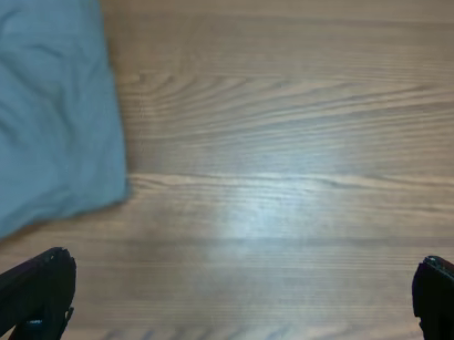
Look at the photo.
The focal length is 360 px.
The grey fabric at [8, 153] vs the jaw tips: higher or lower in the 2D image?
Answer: Higher
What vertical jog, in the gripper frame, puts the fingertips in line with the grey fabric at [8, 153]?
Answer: 72 millimetres down
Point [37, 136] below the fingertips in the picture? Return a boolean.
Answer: False
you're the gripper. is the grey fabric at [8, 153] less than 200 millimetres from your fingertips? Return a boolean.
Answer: False
